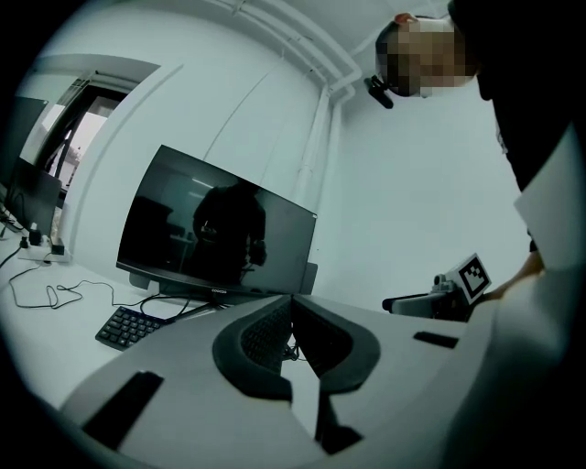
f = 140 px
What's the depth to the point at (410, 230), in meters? 0.638
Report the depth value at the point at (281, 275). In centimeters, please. 49.0
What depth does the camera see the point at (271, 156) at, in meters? 0.737
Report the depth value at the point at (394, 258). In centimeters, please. 66.9
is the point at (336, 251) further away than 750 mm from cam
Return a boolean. true
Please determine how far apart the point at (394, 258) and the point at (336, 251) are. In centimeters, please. 39.9
